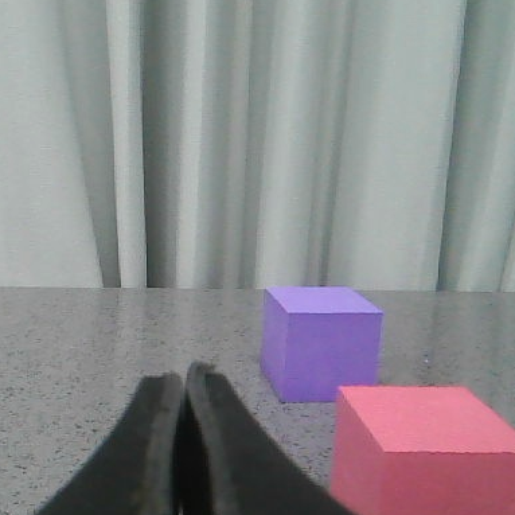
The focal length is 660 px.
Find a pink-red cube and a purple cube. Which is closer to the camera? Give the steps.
Pink-red cube: pixel (429, 465), depth: about 24.4 cm
Purple cube: pixel (322, 331), depth: about 40.8 cm
Compare the depths: 24.4 < 40.8
Closer to the camera: pink-red cube
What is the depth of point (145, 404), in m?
0.106
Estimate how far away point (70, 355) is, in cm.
48.8
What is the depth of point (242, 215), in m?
0.696
